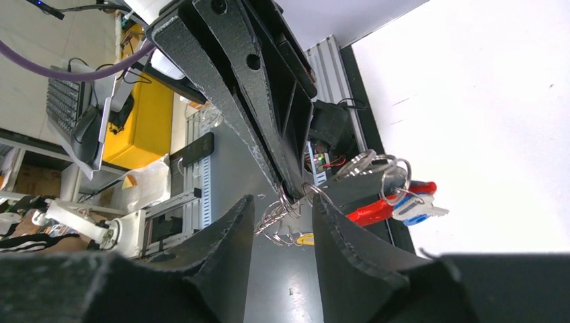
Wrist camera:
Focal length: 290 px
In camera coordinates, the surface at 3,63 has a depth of 199 centimetres.
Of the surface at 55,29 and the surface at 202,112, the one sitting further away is the surface at 55,29.
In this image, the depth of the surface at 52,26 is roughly 230 centimetres.
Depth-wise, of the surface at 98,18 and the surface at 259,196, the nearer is the surface at 259,196.
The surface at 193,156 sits 92 centimetres from the camera.
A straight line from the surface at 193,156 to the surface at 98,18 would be 260 centimetres long.
